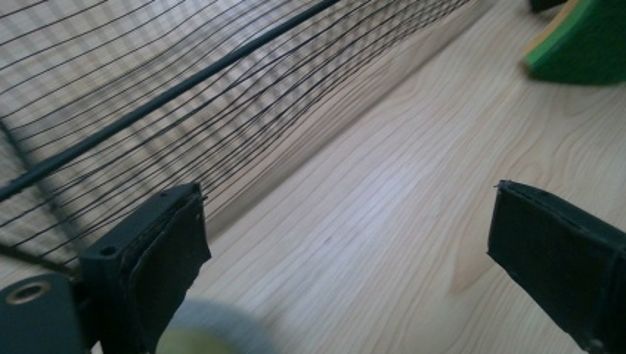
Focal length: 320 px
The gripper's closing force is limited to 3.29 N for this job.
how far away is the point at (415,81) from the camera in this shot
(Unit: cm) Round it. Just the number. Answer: 24
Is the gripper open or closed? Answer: The gripper is open, with a wide gap between its two black fingers.
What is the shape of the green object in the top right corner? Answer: Wedge-like, with a curved side
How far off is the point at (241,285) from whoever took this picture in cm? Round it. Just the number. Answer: 17
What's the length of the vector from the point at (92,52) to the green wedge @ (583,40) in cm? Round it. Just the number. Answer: 35
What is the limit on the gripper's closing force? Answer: 3.29 N
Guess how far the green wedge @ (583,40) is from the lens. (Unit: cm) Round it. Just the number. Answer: 20
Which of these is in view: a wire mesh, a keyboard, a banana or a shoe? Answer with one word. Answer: Mesh
